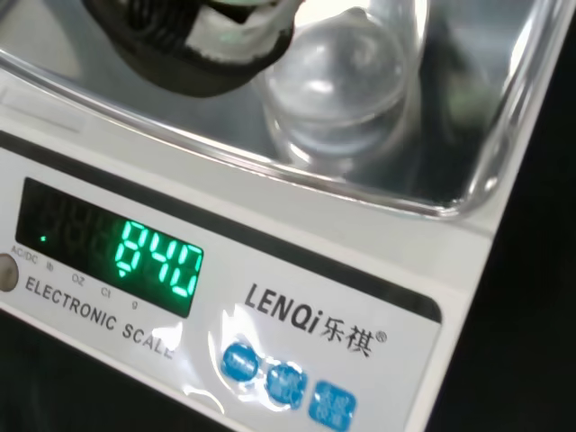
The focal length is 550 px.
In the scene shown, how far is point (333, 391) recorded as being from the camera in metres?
0.17

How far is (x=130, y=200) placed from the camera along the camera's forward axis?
18.8 centimetres

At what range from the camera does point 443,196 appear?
5.80 inches

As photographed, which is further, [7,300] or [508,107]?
[7,300]

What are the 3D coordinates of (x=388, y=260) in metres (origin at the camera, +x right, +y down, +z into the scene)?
(0.028, 0.013, 0.160)

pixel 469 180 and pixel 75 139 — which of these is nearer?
pixel 469 180

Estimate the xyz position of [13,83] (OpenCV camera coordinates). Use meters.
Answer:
(-0.102, -0.049, 0.204)

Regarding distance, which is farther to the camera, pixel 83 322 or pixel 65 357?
pixel 65 357

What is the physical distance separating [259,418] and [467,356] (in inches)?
3.06

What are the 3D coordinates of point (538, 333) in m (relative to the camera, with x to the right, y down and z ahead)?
(0.089, 0.042, 0.198)

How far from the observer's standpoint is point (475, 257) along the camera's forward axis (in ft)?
0.51

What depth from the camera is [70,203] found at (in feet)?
0.65

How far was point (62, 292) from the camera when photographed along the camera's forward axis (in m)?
0.20

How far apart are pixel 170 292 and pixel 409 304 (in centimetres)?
8.0

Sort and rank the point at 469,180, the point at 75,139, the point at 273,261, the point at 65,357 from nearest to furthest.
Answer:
the point at 469,180, the point at 273,261, the point at 75,139, the point at 65,357

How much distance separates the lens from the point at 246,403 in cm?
18.0

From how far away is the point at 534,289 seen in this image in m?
0.20

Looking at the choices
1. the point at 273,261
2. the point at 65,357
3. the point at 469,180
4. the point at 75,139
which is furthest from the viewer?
the point at 65,357

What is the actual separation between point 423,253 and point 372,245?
0.01m

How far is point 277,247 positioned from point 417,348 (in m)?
0.05

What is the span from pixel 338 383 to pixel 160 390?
2.57 inches

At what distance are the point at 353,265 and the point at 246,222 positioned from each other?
3.7 centimetres

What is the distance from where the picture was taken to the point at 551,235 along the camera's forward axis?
21.0 centimetres
